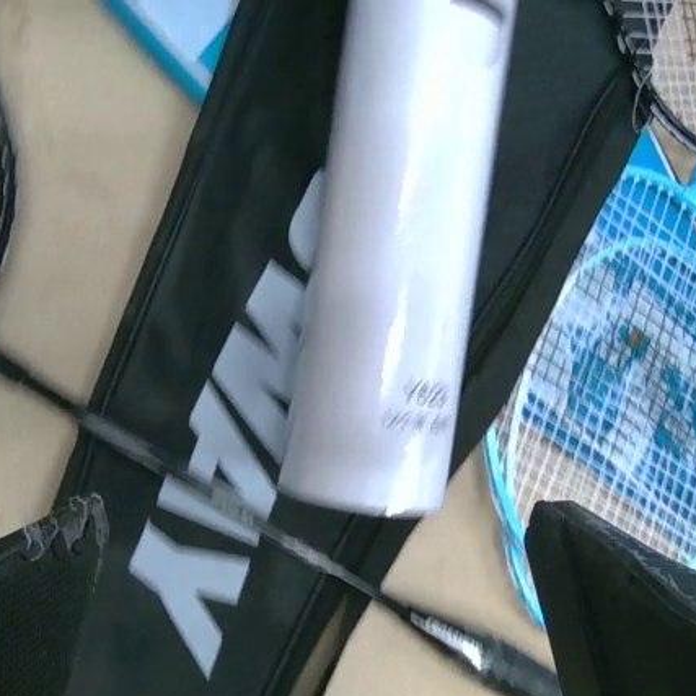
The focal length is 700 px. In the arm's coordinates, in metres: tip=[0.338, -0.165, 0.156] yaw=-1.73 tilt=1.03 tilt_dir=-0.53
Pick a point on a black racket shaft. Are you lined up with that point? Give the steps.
Black racket shaft: pixel (509, 672)
Going straight down, the gripper lands at: (163, 493)
Offset right in the picture ≈ 0.167 m
Offset up in the picture ≈ -0.089 m
Picture right, in the arm's axes = (cos(yaw), sin(yaw)) = (cos(-1.73), sin(-1.73)) = (-0.159, -0.987)
Picture up, in the arm's axes = (-sin(yaw), cos(yaw)) = (0.987, -0.159)
Move = offset right × picture right + offset up × picture up = 0.167 × (-0.159, -0.987) + (-0.089) × (0.987, -0.159) = (-0.114, -0.151) m
Target = tip + move = (0.338, -0.165) + (-0.114, -0.151) = (0.224, -0.316) m
Distance to move = √((-0.114)² + (-0.151)²) = 0.189 m
Lined up (within 0.02 m)? 0.189 ≥ 0.02, so no
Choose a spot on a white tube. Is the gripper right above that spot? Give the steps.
White tube: pixel (422, 66)
Going straight down, the gripper lands at: (163, 493)
Offset right in the picture ≈ 0.064 m
Offset up in the picture ≈ 0.149 m
Picture right, in the arm's axes = (cos(yaw), sin(yaw)) = (cos(-1.73), sin(-1.73)) = (-0.159, -0.987)
Picture up, in the arm's axes = (-sin(yaw), cos(yaw)) = (0.987, -0.159)
Move = offset right × picture right + offset up × picture up = 0.064 × (-0.159, -0.987) + 0.149 × (0.987, -0.159) = (0.137, -0.087) m
Target = tip + move = (0.338, -0.165) + (0.137, -0.087) = (0.475, -0.252) m
Distance to move = √(0.137² + (-0.087)²) = 0.162 m
Lined up (within 0.02 m)? 0.162 ≥ 0.02, so no
